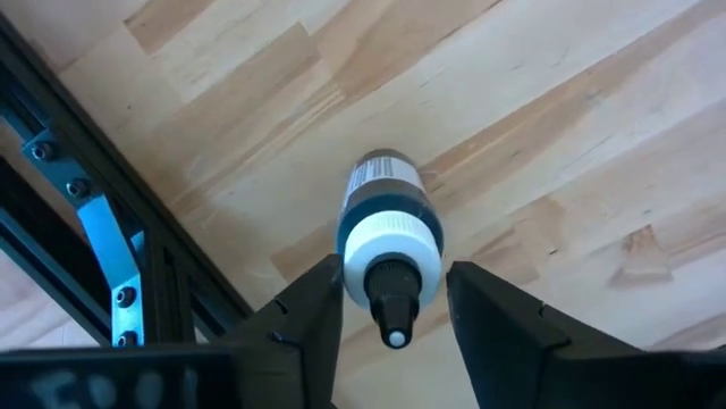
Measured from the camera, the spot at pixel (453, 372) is 20.1 cm away.
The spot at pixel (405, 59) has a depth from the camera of 15.0 cm.
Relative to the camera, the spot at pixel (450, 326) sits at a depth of 19.0 cm.
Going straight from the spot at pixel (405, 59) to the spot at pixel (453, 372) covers 16.2 cm.
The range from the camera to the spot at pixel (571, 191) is 16.5 cm.
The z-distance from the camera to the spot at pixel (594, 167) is 16.1 cm.
